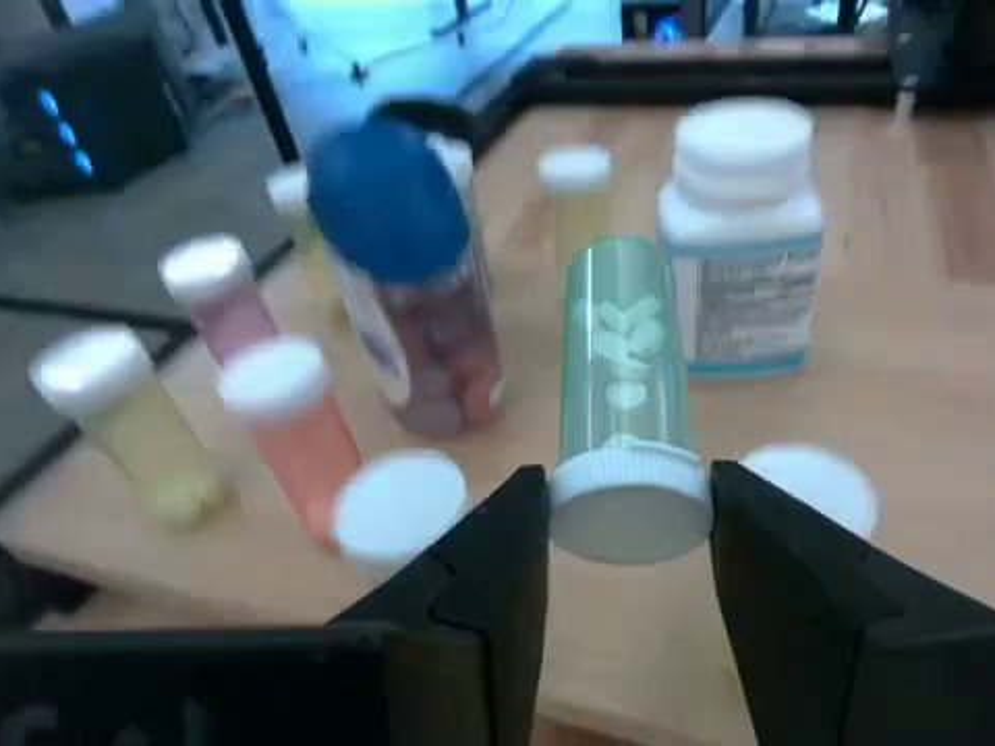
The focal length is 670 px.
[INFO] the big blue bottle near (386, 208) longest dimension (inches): 3.9
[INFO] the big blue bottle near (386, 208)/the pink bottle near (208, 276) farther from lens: pink bottle
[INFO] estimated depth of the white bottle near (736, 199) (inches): 7.5
